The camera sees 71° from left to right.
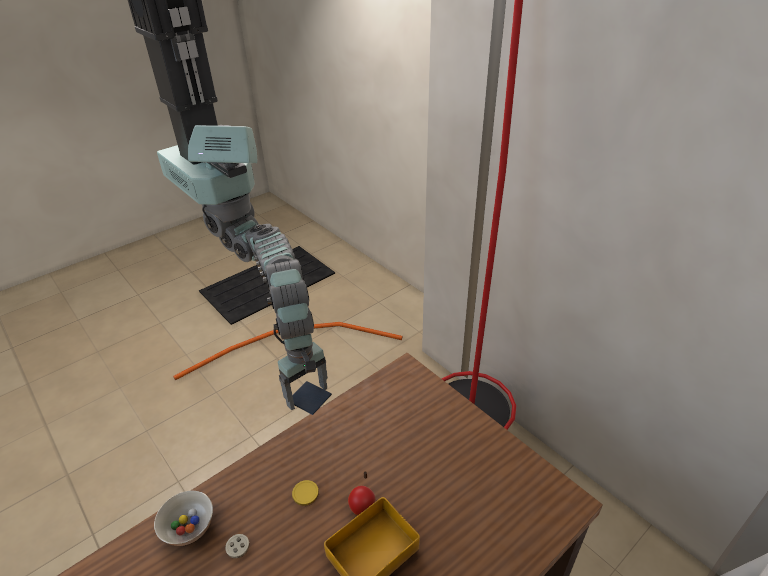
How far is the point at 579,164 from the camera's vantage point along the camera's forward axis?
1810 mm

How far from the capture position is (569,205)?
191.0cm

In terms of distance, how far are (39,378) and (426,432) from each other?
244.8 centimetres

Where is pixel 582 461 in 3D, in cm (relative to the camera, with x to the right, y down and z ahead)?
(89.5, 78.2, 243.0)

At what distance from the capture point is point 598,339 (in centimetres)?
206.3

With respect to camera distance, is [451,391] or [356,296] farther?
[356,296]

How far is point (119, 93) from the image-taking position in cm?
359.1

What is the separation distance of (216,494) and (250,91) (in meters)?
3.438

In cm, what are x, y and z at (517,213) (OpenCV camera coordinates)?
(52.3, -29.2, 211.3)

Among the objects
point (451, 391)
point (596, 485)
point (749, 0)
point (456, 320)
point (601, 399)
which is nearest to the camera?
point (749, 0)

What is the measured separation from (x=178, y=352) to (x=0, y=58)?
1.974 m

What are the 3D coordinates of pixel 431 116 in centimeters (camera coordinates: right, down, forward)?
(19.9, -71.8, 225.5)

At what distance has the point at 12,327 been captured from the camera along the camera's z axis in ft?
11.038

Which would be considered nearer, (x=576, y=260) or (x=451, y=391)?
(x=451, y=391)

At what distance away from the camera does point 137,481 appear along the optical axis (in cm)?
248.1

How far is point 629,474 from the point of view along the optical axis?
223.6 centimetres

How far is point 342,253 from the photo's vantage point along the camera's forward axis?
3.929 meters

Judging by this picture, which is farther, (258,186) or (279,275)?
(258,186)

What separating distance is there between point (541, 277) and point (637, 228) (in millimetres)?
478

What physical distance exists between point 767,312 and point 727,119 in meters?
0.562

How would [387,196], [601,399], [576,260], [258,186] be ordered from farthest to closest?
[258,186] → [387,196] → [601,399] → [576,260]

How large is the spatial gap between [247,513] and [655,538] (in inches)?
67.20

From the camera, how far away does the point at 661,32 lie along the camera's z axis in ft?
4.759
